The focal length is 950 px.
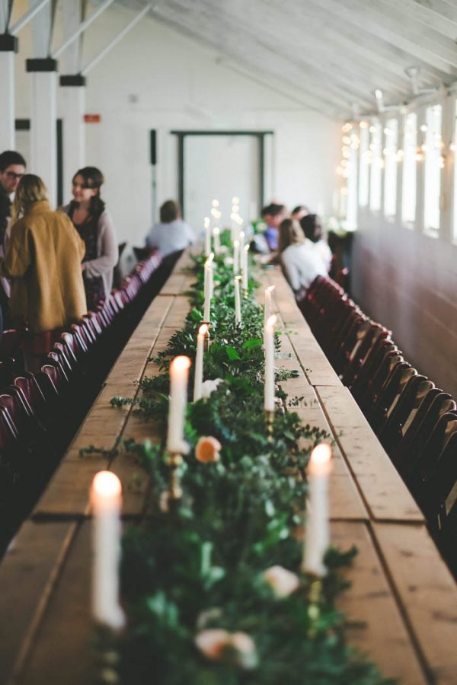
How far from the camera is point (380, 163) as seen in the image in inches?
466

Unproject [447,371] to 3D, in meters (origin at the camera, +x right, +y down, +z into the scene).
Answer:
(1.75, 0.23, 7.59)

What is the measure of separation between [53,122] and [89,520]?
8.35 metres

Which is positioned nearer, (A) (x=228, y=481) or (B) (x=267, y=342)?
(A) (x=228, y=481)

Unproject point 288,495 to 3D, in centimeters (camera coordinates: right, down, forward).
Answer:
(13, 34, 208)

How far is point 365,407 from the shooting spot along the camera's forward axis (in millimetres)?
4508

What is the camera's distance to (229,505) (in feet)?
6.58

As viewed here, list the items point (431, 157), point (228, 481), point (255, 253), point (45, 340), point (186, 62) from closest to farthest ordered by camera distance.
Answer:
1. point (228, 481)
2. point (45, 340)
3. point (431, 157)
4. point (255, 253)
5. point (186, 62)

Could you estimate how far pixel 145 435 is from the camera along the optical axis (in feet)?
9.30

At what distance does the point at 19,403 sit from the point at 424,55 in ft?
15.6

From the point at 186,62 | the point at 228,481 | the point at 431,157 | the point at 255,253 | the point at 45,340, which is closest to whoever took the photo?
the point at 228,481

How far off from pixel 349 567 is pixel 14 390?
1.77 meters

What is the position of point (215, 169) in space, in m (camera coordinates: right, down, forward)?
(-0.23, -2.97, 16.23)

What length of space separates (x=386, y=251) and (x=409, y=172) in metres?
1.26

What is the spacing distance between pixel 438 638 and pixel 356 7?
5.56 metres

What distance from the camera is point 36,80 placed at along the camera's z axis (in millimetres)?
9930

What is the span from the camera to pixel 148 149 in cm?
1608

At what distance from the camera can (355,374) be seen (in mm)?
5426

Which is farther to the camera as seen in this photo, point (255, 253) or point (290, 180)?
point (290, 180)

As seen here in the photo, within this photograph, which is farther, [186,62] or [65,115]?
[186,62]

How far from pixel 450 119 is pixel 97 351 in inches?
151

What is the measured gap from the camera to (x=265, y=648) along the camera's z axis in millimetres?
1414

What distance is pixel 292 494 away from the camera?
6.93ft
